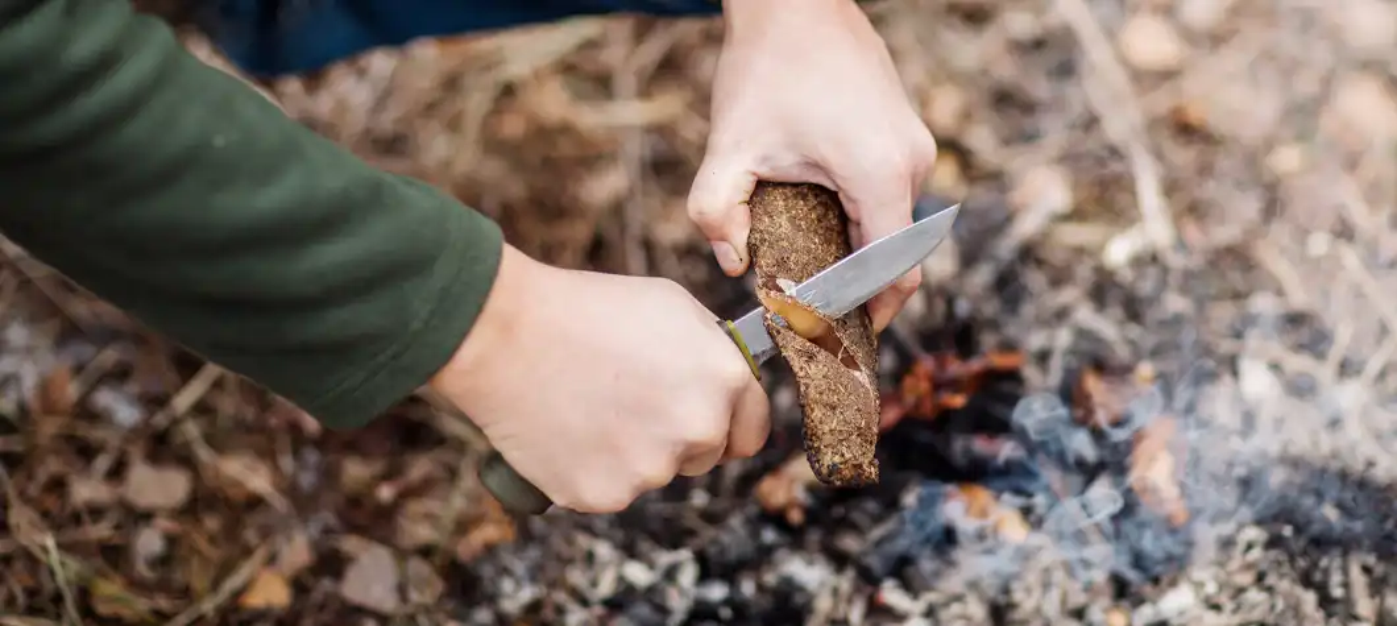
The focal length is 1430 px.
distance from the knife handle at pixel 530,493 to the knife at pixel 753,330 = 11 cm.
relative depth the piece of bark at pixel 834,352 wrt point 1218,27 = -27 cm.
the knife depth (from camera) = 53 cm.
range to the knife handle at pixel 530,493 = 55 cm.
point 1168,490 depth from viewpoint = 66 cm.
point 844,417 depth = 53 cm.
